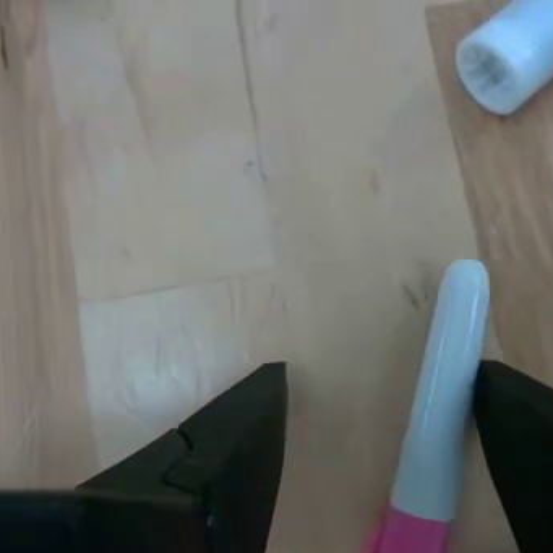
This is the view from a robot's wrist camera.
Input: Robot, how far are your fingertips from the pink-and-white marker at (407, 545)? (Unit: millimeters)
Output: 30 millimeters
